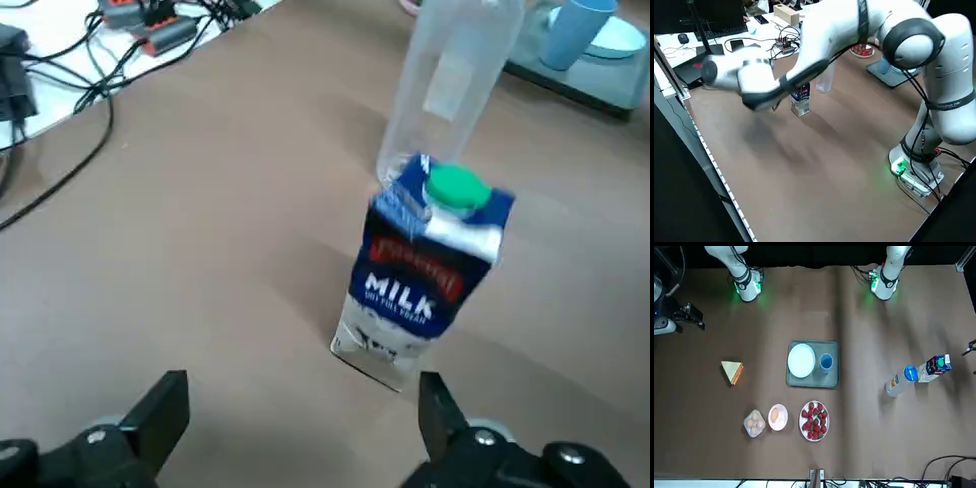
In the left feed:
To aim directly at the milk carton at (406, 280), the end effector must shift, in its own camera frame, up.
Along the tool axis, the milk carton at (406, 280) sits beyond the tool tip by 0.078 m.
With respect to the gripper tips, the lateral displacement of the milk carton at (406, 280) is 0.053 m right.
